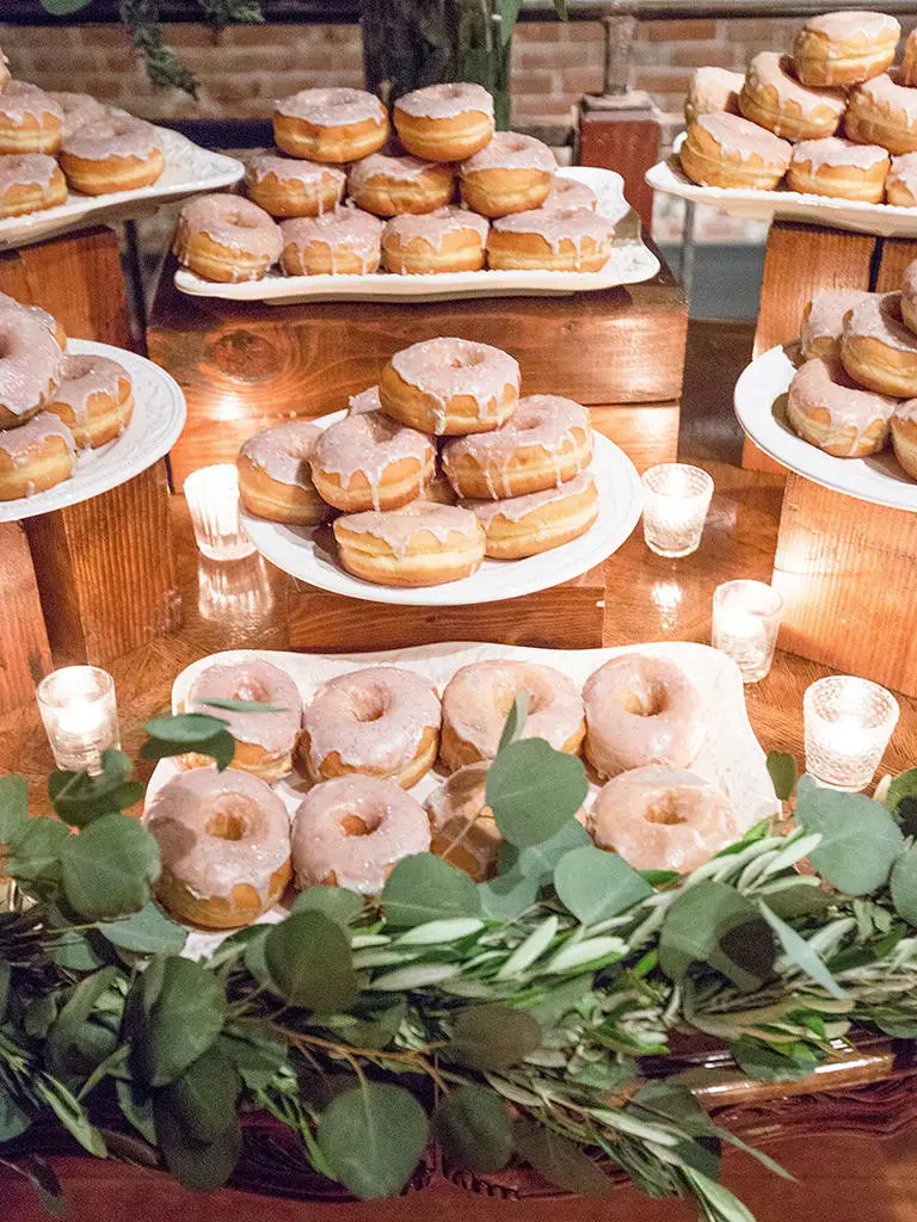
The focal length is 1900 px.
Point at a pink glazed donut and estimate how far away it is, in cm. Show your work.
Position in the image: (356, 833)
Edge pixels: (294, 856), (423, 809)
Size in pixels = √((423 - 294)² + (856 - 809)²) = 137 px
Actual size ≈ 8.0 cm
Depth = focal length · actual size / size in pixels = 1900 · 8.0 / 137 = 110.9 cm
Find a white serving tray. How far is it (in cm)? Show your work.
Position in the image: (441, 666)
Edge pixels: (176, 710), (744, 715)
Size in pixels = √((744 - 176)² + (715 - 710)²) = 568 px
Actual size ≈ 37.4 cm
Depth = focal length · actual size / size in pixels = 1900 · 37.4 / 568 = 125.1 cm
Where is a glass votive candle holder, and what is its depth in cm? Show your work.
Position in the image: (847, 729)
Edge pixels: (838, 788), (854, 676)
Size in pixels = √((854 - 838)² + (788 - 676)²) = 113 px
Actual size ≈ 7.6 cm
Depth = focal length · actual size / size in pixels = 1900 · 7.6 / 113 = 127.8 cm
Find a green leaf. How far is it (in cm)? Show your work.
Position in the image: (717, 936)
Edge pixels: (665, 915), (774, 958)
Size in pixels = √((774 - 665)² + (958 - 915)²) = 117 px
Actual size ≈ 6.2 cm
Depth = focal length · actual size / size in pixels = 1900 · 6.2 / 117 = 100.7 cm
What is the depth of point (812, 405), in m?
1.331
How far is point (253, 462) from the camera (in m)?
1.332
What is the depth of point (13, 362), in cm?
129.1
